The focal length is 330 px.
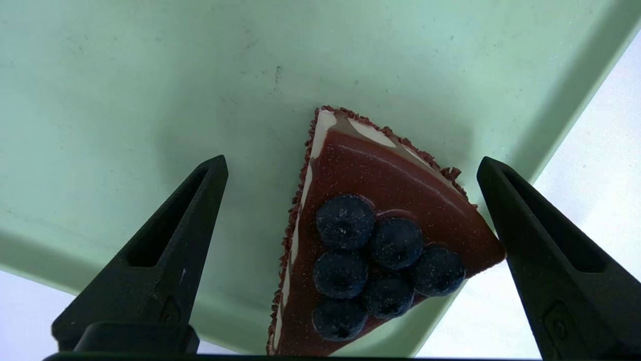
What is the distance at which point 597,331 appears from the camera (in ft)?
0.20

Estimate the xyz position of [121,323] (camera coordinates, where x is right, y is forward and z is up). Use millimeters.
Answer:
(-35, 58, -25)

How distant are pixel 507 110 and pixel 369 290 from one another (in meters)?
0.10

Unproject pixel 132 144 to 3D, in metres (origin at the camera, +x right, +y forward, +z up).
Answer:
(-0.074, 0.129, 0.014)

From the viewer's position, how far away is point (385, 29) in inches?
4.82

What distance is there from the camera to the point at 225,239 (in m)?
0.14

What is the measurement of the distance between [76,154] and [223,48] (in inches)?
2.83

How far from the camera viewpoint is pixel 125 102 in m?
0.12

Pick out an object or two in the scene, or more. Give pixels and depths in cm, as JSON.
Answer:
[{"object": "cake slice", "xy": [371, 241], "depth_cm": 9.2}]

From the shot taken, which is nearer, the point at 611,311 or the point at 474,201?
the point at 611,311

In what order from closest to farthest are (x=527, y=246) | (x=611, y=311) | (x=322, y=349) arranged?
(x=611, y=311) → (x=527, y=246) → (x=322, y=349)

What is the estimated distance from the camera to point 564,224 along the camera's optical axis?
0.08 metres

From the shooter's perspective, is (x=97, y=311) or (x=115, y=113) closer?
(x=97, y=311)

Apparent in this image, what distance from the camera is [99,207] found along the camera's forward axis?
0.14 m

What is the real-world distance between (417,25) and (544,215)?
3.14 inches

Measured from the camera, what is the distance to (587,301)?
6.5cm

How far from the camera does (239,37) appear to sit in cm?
12.0

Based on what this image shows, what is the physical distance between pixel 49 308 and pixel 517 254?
19.1 cm
